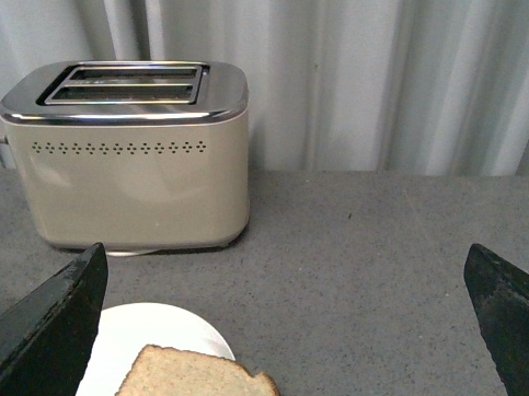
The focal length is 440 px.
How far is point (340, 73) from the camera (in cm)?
60.9
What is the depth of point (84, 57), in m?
0.586
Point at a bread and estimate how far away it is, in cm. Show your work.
Pixel: (169, 381)
Opposite edges: (124, 379), (272, 379)
Size in the image = 272 - 124 = 148 px
True size ≈ 12.3 cm
Distance from the camera = focal length * true size / size in the image = 440 * 12.3 / 148 = 36.6 cm
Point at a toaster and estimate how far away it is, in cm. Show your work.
Pixel: (129, 149)
Opposite edges: (13, 156), (246, 156)
Size in the image = 246 - 13 = 233 px
True size ≈ 23.5 cm
Distance from the camera = focal length * true size / size in the image = 440 * 23.5 / 233 = 44.4 cm
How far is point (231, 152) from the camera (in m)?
0.440
